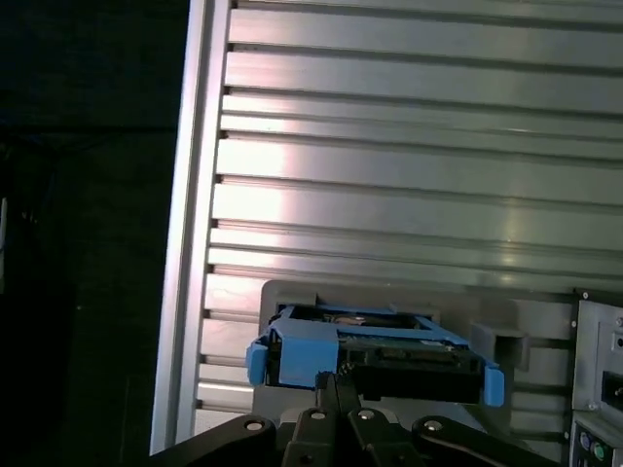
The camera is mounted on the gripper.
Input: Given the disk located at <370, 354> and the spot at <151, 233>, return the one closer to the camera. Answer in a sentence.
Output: The disk located at <370, 354> is nearer the lens.
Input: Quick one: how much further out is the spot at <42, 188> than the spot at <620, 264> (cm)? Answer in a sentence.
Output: The gap is 81.1 cm.
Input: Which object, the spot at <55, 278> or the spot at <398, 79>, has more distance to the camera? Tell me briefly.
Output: Farther: the spot at <55, 278>
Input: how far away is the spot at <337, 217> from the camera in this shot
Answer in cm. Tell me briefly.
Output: 33.6 cm or so.
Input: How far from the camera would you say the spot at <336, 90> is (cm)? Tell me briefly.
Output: Roughly 33.8 cm.
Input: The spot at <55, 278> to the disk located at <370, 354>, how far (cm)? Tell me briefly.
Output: Around 128.7 cm.
